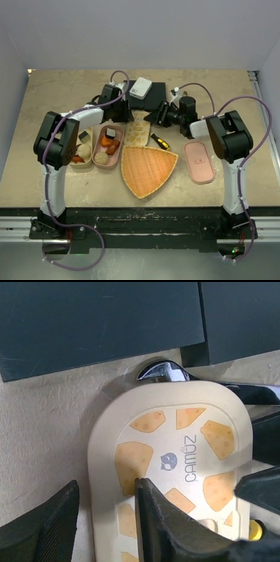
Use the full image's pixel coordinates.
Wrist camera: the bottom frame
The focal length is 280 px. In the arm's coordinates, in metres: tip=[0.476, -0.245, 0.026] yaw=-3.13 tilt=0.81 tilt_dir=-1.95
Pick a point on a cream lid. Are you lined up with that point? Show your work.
Cream lid: pixel (170, 455)
Spot straight below the gripper: (110, 482)
Error right in the picture ≈ 0.033 m
Error up in the picture ≈ 0.014 m
Picture right, in the arm's axes = (cos(yaw), sin(yaw)) = (cos(-3.13), sin(-3.13)) = (-1.000, -0.012)
Picture up, in the arm's axes = (-sin(yaw), cos(yaw)) = (0.012, -1.000)
Move = error right * picture right + error up * picture up = 0.033 * (-1.000, -0.012) + 0.014 * (0.012, -1.000) = (-0.033, -0.014) m
Target = tip + move = (0.476, -0.245) + (-0.033, -0.014) = (0.443, -0.259) m
Length of the move = sqrt((-0.033)^2 + (-0.014)^2) = 0.036 m
Lined up (within 0.02 m)? 0.036 >= 0.02, so no
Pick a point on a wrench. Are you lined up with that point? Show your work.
Wrench: pixel (259, 390)
Spot straight below the gripper: (110, 482)
Error right in the picture ≈ 0.112 m
Error up in the picture ≈ 0.053 m
Picture right, in the arm's axes = (cos(yaw), sin(yaw)) = (cos(-3.13), sin(-3.13)) = (-1.000, -0.012)
Picture up, in the arm's axes = (-sin(yaw), cos(yaw)) = (0.012, -1.000)
Move = error right * picture right + error up * picture up = 0.112 * (-1.000, -0.012) + 0.053 * (0.012, -1.000) = (-0.111, -0.054) m
Target = tip + move = (0.476, -0.245) + (-0.111, -0.054) = (0.365, -0.299) m
Length of the move = sqrt((-0.111)^2 + (-0.054)^2) = 0.123 m
Lined up (within 0.02 m)? 0.123 >= 0.02, so no
